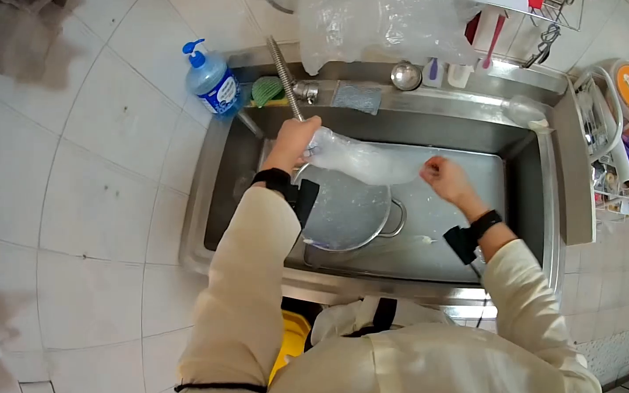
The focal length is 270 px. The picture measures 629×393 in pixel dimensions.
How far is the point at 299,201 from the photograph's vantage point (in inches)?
15.27

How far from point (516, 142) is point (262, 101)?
0.696 m

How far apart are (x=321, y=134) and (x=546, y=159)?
0.568m

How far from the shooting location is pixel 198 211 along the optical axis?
67.8 centimetres

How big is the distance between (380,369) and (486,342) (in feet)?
0.384

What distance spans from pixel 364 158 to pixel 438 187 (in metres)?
0.152

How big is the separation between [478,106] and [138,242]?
90.0cm

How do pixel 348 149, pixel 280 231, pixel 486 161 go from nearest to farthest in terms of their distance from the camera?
pixel 280 231, pixel 348 149, pixel 486 161

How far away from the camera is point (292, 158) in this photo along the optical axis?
0.413 metres

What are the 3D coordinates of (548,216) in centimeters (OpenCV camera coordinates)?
(55.3, 5.1, 46.4)

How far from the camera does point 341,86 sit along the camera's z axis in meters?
0.660

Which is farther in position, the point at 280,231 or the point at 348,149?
the point at 348,149

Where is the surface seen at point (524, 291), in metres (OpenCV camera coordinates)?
(0.277, 0.132, 0.265)

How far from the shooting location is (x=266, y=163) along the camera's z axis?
1.312ft

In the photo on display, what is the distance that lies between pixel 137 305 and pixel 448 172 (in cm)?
73.7

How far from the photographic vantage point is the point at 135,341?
485 millimetres

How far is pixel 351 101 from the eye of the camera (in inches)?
25.13

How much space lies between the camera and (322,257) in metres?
0.739

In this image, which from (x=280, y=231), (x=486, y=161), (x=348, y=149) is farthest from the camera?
(x=486, y=161)

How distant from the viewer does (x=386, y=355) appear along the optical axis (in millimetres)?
223

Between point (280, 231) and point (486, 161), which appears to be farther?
point (486, 161)

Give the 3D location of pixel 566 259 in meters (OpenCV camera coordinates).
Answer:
(0.592, 0.156, 0.421)
